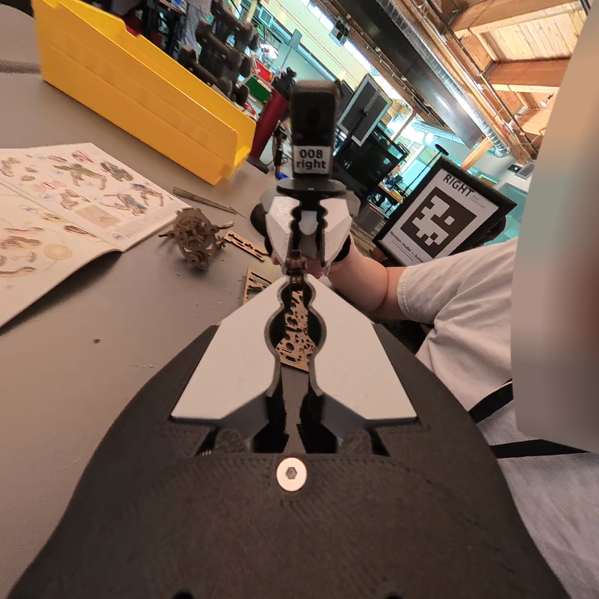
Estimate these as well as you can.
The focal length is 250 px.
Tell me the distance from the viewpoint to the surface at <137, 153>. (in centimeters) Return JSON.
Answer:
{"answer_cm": 38.2}
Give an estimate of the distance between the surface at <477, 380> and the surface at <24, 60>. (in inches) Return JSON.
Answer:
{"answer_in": 30.5}
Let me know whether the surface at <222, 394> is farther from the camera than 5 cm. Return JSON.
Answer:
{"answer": true}
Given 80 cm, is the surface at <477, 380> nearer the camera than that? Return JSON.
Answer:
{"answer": true}
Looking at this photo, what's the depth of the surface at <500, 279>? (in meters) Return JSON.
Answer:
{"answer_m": 0.331}
